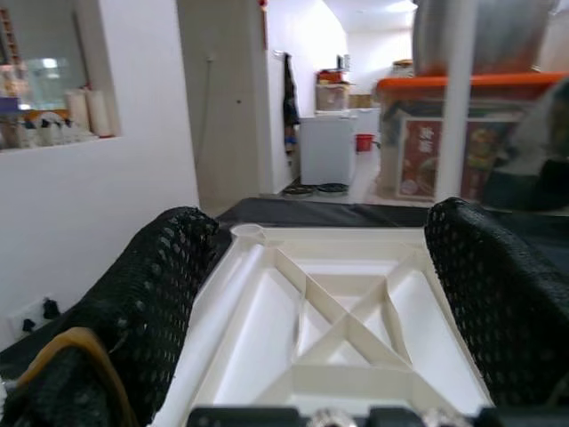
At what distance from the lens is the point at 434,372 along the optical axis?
0.910ft

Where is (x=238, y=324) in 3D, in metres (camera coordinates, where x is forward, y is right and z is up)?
(0.336, -0.042, -0.108)

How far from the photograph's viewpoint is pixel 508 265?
0.067 m

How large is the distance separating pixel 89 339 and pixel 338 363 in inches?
10.55

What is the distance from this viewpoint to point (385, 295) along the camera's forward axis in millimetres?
374

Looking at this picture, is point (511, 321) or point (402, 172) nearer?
point (511, 321)

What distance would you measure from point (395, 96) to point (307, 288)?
1.615ft

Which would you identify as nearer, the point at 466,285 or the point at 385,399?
the point at 466,285

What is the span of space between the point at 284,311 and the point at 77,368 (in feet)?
1.062

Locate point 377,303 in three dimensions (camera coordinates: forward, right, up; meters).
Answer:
(0.366, 0.096, -0.097)

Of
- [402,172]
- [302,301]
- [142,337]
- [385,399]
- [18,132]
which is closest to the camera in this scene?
[142,337]

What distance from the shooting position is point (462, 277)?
0.262ft

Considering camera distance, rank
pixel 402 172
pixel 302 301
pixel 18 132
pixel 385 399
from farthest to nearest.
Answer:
pixel 18 132 > pixel 402 172 > pixel 302 301 > pixel 385 399

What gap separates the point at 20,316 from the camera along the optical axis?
1.007 meters

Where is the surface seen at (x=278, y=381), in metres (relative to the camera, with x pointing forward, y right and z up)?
(0.264, -0.003, -0.128)

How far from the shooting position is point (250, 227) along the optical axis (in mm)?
524

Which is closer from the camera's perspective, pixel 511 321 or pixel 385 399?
pixel 511 321

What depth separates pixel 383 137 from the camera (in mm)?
777

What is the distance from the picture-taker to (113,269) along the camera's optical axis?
69 millimetres

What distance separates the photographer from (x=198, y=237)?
9.0 centimetres

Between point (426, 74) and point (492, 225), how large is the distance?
0.739 m

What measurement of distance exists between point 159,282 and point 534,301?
0.221ft

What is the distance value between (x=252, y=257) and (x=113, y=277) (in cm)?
39.3
